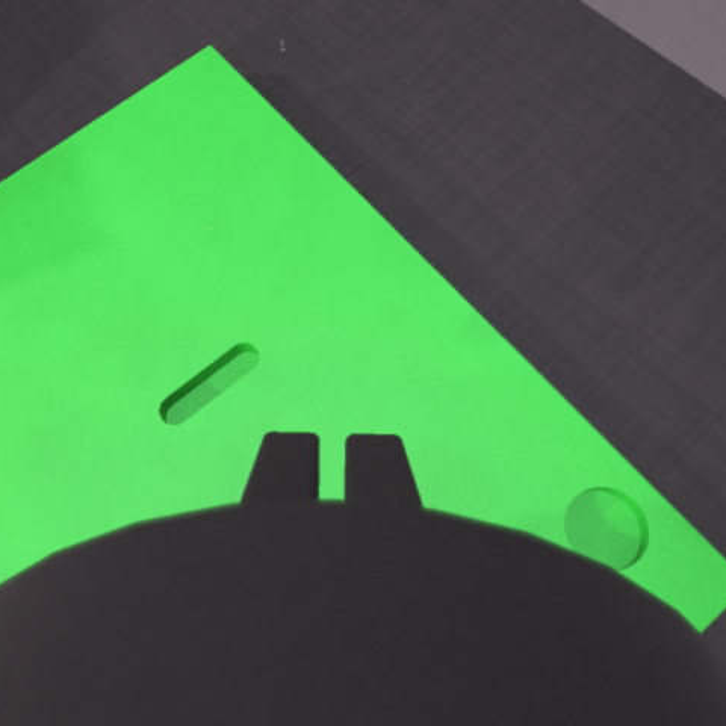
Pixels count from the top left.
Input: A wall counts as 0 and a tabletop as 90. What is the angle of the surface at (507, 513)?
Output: 90 deg
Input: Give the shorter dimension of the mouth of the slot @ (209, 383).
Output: 0.7 cm
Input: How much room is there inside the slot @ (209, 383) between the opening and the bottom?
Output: 0.6 cm
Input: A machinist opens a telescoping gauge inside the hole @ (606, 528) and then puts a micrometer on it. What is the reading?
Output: 1.6 cm
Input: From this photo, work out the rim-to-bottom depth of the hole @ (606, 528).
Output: 0.4 cm
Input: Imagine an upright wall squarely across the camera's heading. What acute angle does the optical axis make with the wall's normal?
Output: 70 deg
